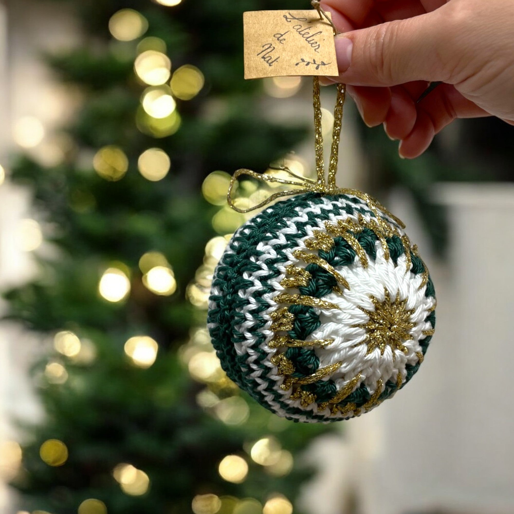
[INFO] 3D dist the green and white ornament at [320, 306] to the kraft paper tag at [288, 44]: 3.6 in
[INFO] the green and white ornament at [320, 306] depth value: 12.2 in
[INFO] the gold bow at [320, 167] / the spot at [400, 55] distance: 1.9 in
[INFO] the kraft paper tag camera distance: 12.8 in
